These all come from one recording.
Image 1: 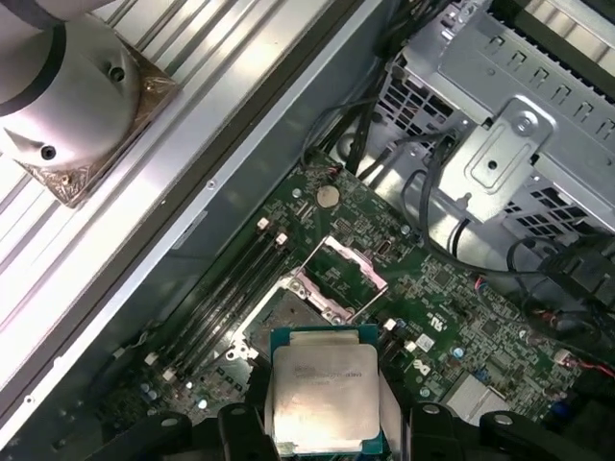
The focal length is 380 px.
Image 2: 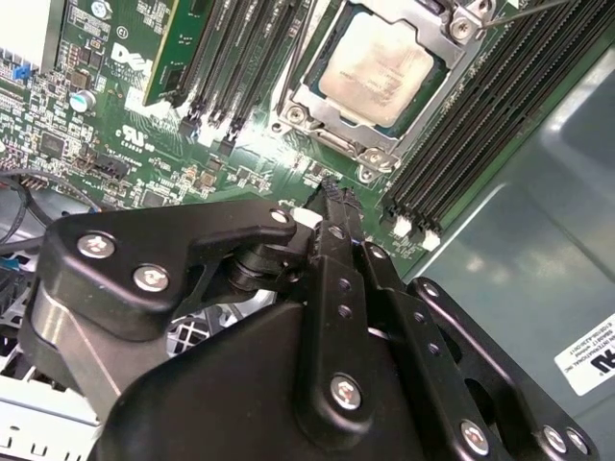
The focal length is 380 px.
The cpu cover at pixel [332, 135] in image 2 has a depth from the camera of 19 cm.
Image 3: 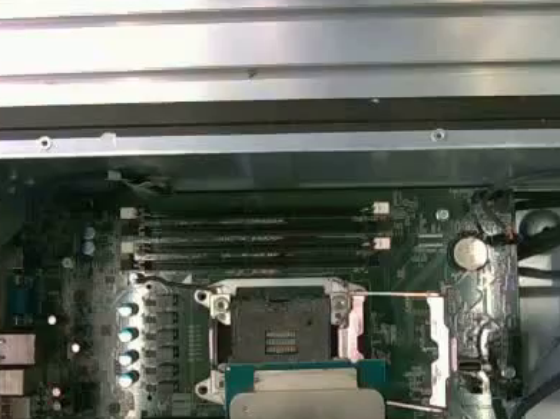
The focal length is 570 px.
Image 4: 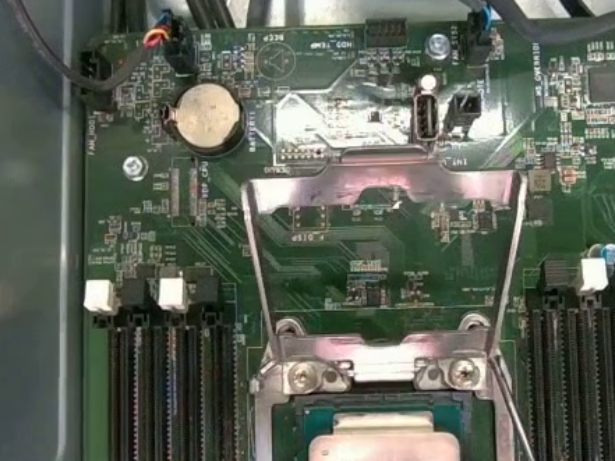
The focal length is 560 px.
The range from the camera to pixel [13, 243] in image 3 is 32 cm.
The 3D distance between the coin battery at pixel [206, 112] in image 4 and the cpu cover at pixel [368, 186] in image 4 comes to 5 cm.
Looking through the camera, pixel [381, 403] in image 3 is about 16 cm away.
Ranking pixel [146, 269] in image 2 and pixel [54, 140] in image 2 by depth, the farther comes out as pixel [54, 140] in image 2.
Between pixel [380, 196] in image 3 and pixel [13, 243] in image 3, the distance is 22 cm.
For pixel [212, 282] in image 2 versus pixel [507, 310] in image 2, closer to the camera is pixel [212, 282] in image 2.
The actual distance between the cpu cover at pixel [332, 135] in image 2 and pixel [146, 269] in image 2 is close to 14 cm.
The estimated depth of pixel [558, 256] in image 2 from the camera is 16 cm.
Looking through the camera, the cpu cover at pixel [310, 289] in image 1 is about 32 cm away.
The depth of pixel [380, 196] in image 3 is 34 cm.
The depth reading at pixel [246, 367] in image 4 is 16 cm.
